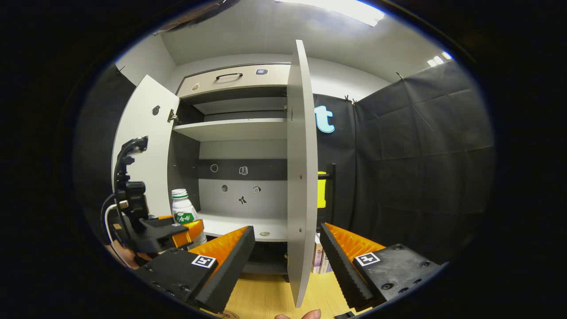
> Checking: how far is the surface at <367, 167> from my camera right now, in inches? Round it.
39 inches.
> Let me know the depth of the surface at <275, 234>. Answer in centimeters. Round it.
46 centimeters or so.
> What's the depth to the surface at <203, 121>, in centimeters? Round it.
About 69 centimeters from the camera.
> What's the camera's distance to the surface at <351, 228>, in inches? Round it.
Approximately 41 inches.
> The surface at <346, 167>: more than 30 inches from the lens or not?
Yep
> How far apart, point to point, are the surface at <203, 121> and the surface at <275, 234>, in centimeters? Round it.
approx 75 centimeters
